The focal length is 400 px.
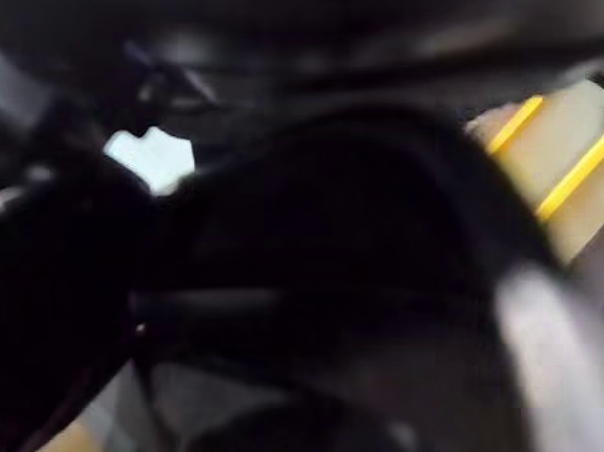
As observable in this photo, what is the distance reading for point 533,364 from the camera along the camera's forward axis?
0.066 metres

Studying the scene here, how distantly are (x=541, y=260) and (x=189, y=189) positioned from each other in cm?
6.4

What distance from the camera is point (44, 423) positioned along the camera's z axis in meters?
0.059

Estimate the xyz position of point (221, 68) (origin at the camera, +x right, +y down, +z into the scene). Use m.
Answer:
(-0.011, -0.021, 0.052)

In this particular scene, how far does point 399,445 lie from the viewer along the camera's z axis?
0.058m

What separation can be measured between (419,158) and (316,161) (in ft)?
0.056

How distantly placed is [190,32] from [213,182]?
0.033 meters

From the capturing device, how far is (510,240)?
64 millimetres

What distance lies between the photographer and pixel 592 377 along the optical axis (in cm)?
6.7

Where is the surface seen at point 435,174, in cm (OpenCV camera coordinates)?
(2.0, -0.8, 6.3)

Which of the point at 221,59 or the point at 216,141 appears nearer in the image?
the point at 221,59

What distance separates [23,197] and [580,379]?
0.086 metres

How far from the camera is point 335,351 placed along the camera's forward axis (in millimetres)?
65

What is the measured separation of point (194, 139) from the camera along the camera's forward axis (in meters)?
0.073

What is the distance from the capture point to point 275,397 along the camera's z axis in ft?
0.218

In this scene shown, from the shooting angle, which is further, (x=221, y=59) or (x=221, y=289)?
(x=221, y=289)

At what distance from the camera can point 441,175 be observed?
0.062m

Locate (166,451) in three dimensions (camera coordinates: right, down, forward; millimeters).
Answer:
(-23, 39, 69)

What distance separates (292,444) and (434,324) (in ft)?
0.095

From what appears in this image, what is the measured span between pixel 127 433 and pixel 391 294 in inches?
2.12
